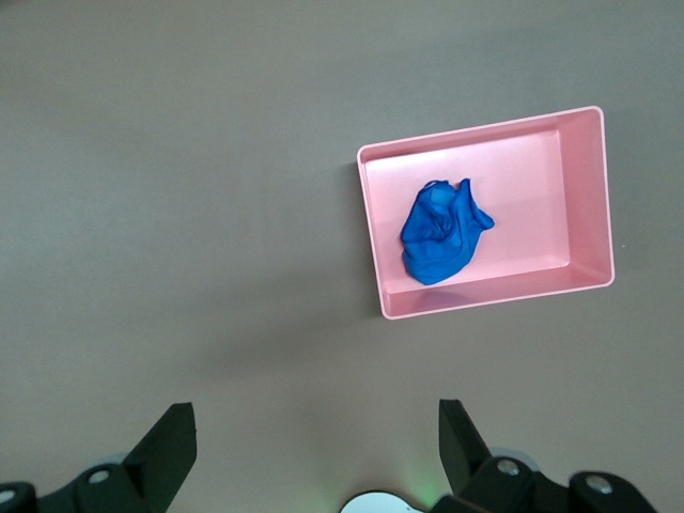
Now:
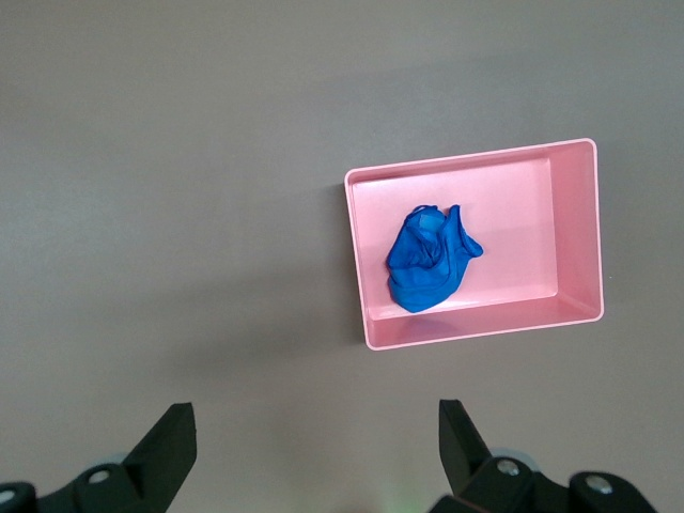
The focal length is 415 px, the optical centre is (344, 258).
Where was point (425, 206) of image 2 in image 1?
[437, 181]
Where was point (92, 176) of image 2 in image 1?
[119, 165]
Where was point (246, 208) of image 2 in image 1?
[264, 190]
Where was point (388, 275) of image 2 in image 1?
[402, 249]
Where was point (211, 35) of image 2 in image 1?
[225, 24]
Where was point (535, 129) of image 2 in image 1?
[544, 101]
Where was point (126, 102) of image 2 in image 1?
[148, 92]
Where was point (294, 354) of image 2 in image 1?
[314, 328]
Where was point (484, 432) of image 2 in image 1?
[500, 400]
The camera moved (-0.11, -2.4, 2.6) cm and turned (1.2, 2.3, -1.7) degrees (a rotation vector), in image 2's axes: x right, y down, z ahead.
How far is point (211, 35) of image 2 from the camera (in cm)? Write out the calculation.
Match in image 1: (225, 24)
Lens distortion: small
With the camera's turn undone = (225, 24) rotated by (-1.2, -2.3, 1.7) degrees = (215, 29)
Parallax in y = 29 − 35 = -6 px, too small to triangulate
Depth by eye ≈ 59.0 cm
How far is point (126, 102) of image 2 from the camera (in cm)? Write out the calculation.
Match in image 1: (148, 92)
Lens distortion: small
With the camera's turn undone = (148, 92) rotated by (-1.2, -2.3, 1.7) degrees = (134, 93)
Parallax in y = 93 − 102 = -9 px, too small to triangulate
Depth by eye ≈ 60.4 cm
